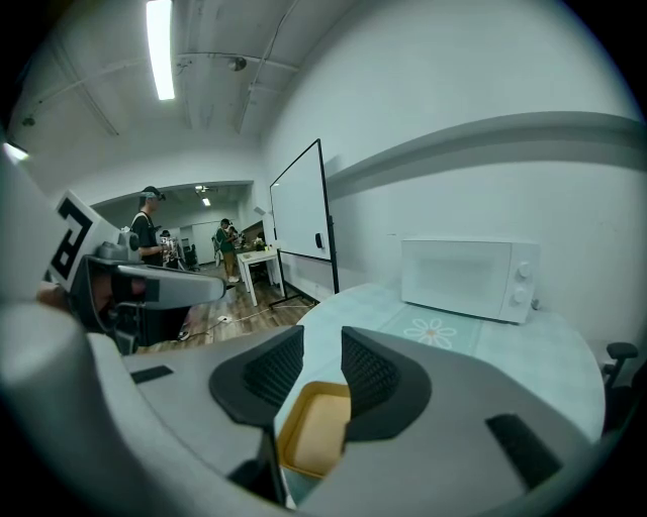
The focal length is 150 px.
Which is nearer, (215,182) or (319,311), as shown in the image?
(319,311)

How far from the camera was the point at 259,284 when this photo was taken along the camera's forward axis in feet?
10.311

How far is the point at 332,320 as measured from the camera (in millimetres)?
524

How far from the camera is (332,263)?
1.072 meters

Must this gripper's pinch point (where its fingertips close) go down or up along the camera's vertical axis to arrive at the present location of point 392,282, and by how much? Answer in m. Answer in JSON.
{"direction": "down", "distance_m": 0.095}

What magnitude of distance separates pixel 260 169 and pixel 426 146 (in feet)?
9.072

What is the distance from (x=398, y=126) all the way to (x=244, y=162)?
2715 millimetres

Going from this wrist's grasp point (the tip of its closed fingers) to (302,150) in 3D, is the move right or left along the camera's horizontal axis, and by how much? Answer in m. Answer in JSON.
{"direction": "left", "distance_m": 0.194}

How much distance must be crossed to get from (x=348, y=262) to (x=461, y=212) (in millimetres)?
963

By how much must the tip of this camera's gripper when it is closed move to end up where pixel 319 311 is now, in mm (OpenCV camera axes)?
(-3, 177, 491)

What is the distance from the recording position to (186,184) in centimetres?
184.1

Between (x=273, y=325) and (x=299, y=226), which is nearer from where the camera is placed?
(x=299, y=226)

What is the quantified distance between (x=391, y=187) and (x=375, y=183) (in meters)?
0.135

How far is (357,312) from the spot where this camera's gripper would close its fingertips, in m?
0.496

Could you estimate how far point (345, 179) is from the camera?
120.2cm

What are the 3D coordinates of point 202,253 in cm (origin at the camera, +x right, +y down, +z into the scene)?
(-414.8, -3.8, 449.9)

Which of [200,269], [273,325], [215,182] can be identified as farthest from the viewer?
[200,269]

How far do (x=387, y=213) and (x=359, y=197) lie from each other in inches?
11.13

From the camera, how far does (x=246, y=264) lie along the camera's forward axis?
6.737ft

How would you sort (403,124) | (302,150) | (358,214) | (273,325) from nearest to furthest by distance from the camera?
(403,124)
(358,214)
(302,150)
(273,325)

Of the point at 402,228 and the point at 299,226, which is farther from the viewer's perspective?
the point at 299,226

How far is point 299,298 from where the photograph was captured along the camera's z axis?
92.08 inches

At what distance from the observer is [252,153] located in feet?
7.864

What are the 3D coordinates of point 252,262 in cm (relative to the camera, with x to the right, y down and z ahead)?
(-101.8, 10.1, 209.8)

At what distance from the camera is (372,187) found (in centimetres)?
100.6

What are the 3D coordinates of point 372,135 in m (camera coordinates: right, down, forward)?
(0.297, -0.709, 0.745)

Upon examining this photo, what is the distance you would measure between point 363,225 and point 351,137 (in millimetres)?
643
